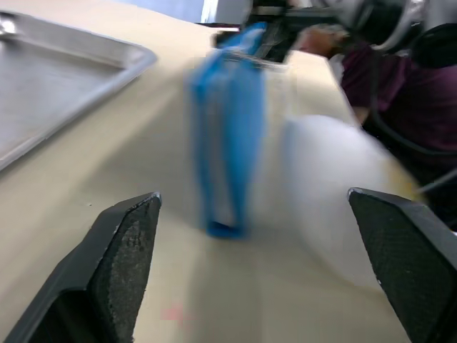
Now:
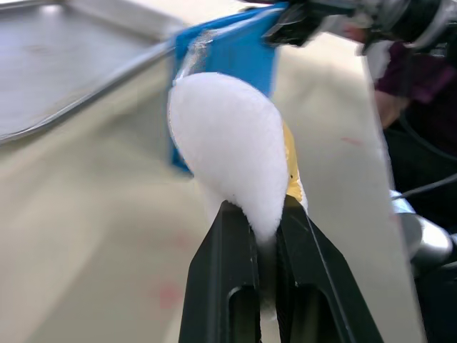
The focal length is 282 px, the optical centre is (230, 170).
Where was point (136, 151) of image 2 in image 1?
[104, 198]
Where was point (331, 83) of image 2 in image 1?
[304, 96]
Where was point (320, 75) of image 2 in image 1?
[292, 90]
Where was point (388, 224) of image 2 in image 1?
hidden
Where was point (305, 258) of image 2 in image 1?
on the gripper
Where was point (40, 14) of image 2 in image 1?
out of view
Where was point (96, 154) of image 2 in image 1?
[54, 208]
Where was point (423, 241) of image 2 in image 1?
hidden
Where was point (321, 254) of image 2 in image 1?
on the gripper
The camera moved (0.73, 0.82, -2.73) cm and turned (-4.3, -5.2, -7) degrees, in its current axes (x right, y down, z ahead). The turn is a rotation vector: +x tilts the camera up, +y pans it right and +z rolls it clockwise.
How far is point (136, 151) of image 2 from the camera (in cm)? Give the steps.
Same point in image 1: (104, 198)
Lens distortion: small
Corrected for the turn = (104, 198) rotated by (4.3, 5.2, 7) degrees = (133, 163)
Disparity in y = 163 − 151 = 12 px
Pixels from centre = 163 − 170 = -7 px
Depth = (focal length × move down − pixels from centre × move ahead) ÷ disparity = (282 × 0.82 − (-7) × (-2.73)) ÷ 12 = (231.24 − 19.11) ÷ 12 = 212.13 ÷ 12 = 17.7 cm
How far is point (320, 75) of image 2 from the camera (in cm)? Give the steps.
Same point in image 1: (292, 90)
Lens distortion: small
Corrected for the turn = (292, 90) rotated by (4.3, 5.2, 7) degrees = (332, 74)
Disparity in x = 332 − 320 = 12 px
Pixels from centre = 332 − 230 = 102 px
Depth = (focal length × move right − pixels from centre × move ahead) ÷ disparity = (282 × 0.73 − 102 × (-2.73)) ÷ 12 = (205.86 − (-278.46)) ÷ 12 = 484.32 ÷ 12 = 40.4 cm
